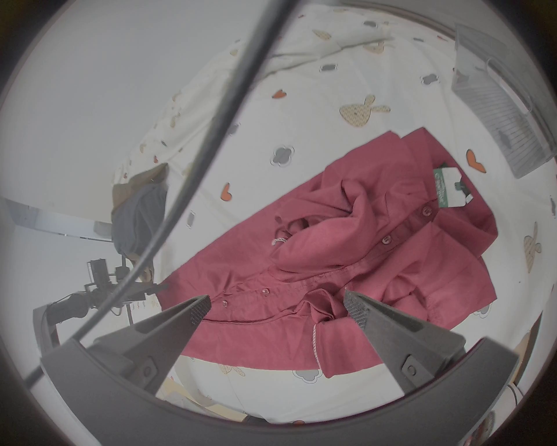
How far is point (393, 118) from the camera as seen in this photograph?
171mm

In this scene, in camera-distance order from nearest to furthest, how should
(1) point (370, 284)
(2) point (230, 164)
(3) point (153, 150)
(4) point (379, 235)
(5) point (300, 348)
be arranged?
(1) point (370, 284)
(4) point (379, 235)
(5) point (300, 348)
(2) point (230, 164)
(3) point (153, 150)

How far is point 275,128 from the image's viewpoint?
27.7 centimetres

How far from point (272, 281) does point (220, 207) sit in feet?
0.626

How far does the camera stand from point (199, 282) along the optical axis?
273 millimetres

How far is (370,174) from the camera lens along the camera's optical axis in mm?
156

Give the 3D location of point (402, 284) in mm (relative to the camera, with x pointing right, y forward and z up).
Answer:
(125, 117, -62)

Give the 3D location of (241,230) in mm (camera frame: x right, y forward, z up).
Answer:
(-60, 245, -12)

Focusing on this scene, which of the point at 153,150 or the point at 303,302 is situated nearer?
the point at 303,302

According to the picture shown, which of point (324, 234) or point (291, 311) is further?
point (291, 311)

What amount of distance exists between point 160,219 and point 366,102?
638mm

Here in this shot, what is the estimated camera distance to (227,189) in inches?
12.14

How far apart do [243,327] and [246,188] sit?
0.249m

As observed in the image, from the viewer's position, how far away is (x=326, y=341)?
0.428 feet

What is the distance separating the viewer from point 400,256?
0.403 feet

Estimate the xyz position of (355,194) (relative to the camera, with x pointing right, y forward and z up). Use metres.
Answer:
(0.086, 0.154, 0.032)

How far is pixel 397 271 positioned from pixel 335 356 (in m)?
0.105

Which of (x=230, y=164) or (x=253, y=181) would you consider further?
(x=230, y=164)

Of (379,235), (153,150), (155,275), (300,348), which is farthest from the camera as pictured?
(153,150)

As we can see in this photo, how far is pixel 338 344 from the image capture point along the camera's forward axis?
122 mm

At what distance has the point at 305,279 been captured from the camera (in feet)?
0.638

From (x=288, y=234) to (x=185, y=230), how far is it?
31.2cm

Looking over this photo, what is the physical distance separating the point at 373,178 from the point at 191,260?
0.361 m
